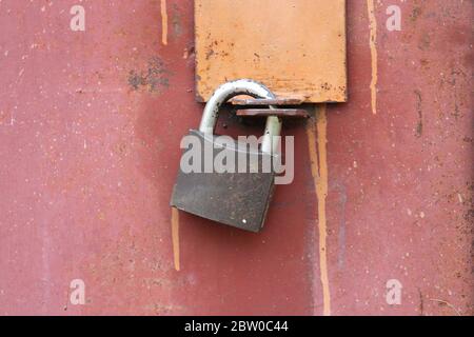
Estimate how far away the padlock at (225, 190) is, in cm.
109.3
